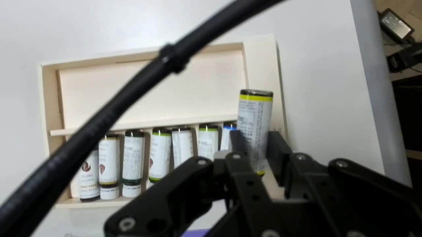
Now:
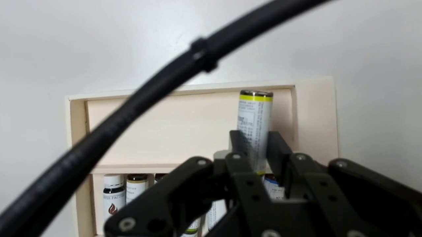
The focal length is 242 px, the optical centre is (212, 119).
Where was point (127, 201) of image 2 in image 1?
[100, 159]
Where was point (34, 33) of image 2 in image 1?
[6, 9]
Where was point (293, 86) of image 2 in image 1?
[242, 44]
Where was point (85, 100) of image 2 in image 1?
[57, 69]
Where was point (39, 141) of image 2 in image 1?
[11, 111]
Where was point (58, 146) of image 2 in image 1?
[31, 115]
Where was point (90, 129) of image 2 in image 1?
[62, 97]
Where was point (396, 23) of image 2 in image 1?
out of view
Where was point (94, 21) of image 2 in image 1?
out of view
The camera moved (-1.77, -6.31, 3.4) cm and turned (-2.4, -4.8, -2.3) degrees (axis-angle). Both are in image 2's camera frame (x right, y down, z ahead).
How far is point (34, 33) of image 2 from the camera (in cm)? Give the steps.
Same point in image 1: (6, 9)
Lens distortion: small
Without the rotation = (6, 9) rotated by (2.4, 4.8, 2.3) degrees = (40, -3)
Disparity in y = -3 - 33 = -36 px
Pixels from centre = -3 - 119 = -122 px
Depth = (focal length * move down - pixels from centre * move ahead) / disparity = (242 * (-6.31) - (-122) * 3.4) / (-36) = (-1527.02 - (-414.8)) / (-36) = -1112.22 / (-36) = 30.9 cm
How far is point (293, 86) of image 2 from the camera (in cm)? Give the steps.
Same point in image 1: (242, 44)
Lens distortion: small
Without the rotation = (242, 44) rotated by (2.4, 4.8, 2.3) degrees = (267, 33)
Disparity in y = 33 - 86 = -53 px
Pixels from centre = 33 - 119 = -86 px
Depth = (focal length * move down - pixels from centre * move ahead) / disparity = (242 * (-6.31) - (-86) * 3.4) / (-53) = (-1527.02 - (-292.4)) / (-53) = -1234.62 / (-53) = 23.3 cm
